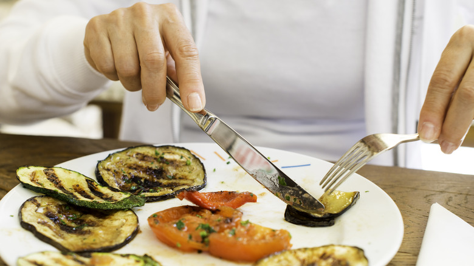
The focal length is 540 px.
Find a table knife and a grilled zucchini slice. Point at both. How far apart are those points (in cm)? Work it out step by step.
Table knife: pixel (249, 156), depth ≈ 36.9 cm
Grilled zucchini slice: pixel (75, 188), depth ≈ 36.1 cm
Difference across the image ≈ 12.0 cm
Depth difference = 36.9 - 36.1 = 0.8 cm
Straight-line distance = sqrt(difference across the image^2 + depth difference^2) = sqrt(12.0^2 + 0.8^2) = 12.0 cm
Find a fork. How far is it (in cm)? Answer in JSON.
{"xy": [361, 157], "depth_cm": 34.2}
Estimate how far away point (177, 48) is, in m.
0.389
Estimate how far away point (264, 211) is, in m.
0.365
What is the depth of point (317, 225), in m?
0.343
